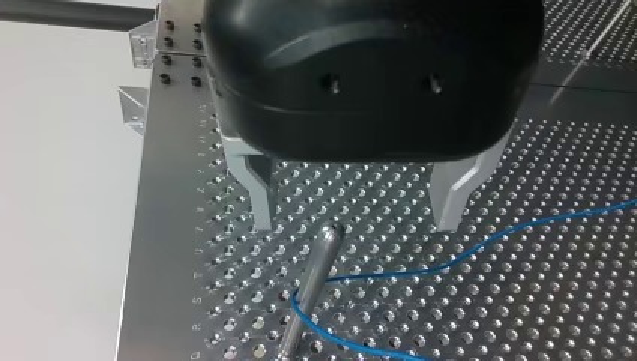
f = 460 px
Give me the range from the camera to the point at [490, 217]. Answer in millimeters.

About 435 mm

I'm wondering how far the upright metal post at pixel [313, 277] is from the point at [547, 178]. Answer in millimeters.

About 360 mm

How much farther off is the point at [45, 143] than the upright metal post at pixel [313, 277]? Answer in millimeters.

About 192 mm

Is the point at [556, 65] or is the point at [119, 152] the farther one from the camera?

The point at [556, 65]

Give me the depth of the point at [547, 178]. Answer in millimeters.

About 486 mm

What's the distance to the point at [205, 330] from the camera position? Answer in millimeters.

About 318 mm

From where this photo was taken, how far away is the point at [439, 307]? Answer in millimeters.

About 366 mm

